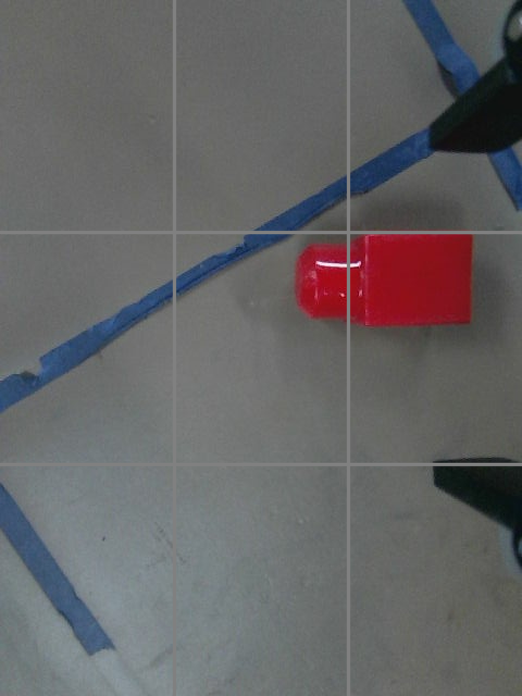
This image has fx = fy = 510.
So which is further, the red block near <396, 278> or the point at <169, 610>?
the point at <169, 610>
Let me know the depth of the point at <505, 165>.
0.200 m
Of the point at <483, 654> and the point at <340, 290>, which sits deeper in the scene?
the point at <483, 654>
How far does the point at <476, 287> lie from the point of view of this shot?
0.202 m
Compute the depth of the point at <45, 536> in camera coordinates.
0.193 m
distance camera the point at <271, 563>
0.202 m
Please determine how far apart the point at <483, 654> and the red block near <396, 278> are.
0.167 m
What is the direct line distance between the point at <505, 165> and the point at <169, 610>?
0.220 m
